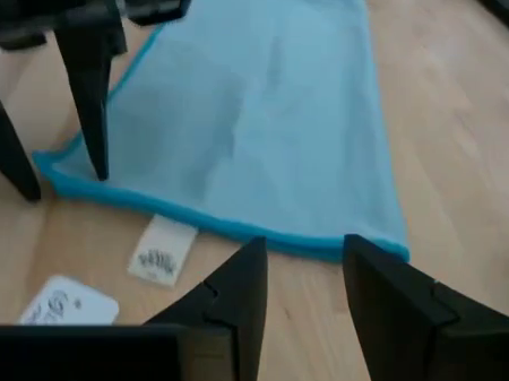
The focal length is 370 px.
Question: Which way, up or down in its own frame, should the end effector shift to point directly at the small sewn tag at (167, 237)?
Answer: You'd move down.

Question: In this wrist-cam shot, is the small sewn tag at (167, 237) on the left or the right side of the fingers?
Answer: Confirmed: left.

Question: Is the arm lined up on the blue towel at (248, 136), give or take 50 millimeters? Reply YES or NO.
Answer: YES.

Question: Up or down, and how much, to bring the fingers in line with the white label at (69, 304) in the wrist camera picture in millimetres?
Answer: Nudge it 49 millimeters down.

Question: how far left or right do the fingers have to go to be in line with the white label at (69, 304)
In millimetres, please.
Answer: Something like 98 millimeters to the left.

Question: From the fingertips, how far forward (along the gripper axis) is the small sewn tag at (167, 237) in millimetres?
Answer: The small sewn tag at (167, 237): 74 millimeters.

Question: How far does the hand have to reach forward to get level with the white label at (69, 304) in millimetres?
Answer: Roughly 36 millimeters.

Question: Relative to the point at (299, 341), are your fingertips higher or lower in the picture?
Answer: The fingertips are higher in the picture.

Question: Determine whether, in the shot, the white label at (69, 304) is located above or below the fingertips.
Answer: The white label at (69, 304) appears below the fingertips in the shot.

